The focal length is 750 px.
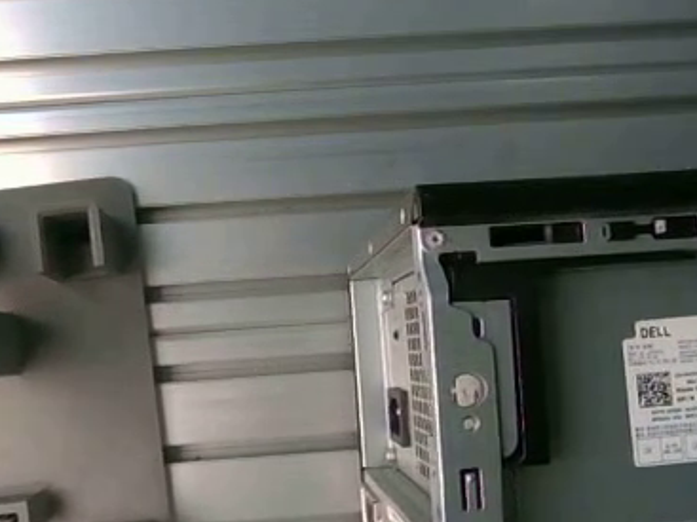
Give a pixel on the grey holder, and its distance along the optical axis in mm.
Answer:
(57,431), 349 mm

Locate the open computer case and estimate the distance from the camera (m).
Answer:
(439, 431), 0.202 m

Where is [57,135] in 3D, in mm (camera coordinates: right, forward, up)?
(-146, 371, 63)

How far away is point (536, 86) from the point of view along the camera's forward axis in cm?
40.1

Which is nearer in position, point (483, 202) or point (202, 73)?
point (483, 202)

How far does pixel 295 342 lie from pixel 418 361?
0.305 ft

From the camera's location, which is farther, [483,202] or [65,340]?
[65,340]

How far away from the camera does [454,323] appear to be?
206mm

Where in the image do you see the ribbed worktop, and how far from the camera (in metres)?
[249, 29], 0.388 metres

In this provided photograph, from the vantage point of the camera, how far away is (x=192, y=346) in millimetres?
366

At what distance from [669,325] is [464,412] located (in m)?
0.07

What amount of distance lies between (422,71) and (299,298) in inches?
5.21

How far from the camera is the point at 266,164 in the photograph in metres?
0.38

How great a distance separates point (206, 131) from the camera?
0.38m

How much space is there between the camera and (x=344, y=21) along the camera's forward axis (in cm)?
39.4

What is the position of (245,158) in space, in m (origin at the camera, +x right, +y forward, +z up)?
(-0.052, 0.380, 0.051)

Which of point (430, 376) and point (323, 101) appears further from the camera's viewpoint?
point (323, 101)

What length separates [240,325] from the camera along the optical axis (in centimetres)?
37.0

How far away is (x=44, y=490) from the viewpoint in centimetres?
34.4
